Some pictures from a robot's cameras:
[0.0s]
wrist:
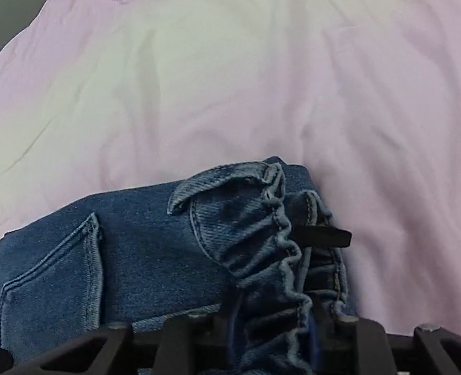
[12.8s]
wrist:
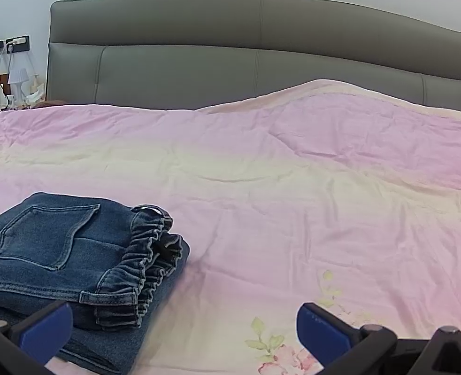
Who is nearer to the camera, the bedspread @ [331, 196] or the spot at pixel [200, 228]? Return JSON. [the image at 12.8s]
{"value": "spot at pixel [200, 228]"}
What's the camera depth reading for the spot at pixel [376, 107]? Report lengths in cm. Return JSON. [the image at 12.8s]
{"value_cm": 96.3}
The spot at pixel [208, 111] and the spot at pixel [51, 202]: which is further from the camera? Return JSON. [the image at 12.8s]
{"value": "spot at pixel [208, 111]"}
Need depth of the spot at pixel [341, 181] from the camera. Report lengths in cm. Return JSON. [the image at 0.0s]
{"value_cm": 19.3}
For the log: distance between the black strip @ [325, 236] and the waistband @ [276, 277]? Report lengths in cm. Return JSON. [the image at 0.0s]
{"value_cm": 2.7}
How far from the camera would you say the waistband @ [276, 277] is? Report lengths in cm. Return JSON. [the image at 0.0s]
{"value_cm": 11.9}
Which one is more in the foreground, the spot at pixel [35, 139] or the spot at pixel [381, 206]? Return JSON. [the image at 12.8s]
{"value": "spot at pixel [381, 206]"}
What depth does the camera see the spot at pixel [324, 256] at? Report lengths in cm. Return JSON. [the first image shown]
{"value_cm": 13.6}
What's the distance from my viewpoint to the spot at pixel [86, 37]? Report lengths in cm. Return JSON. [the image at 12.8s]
{"value_cm": 128.3}
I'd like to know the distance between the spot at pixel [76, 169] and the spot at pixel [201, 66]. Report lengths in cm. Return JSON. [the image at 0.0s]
{"value_cm": 14.8}
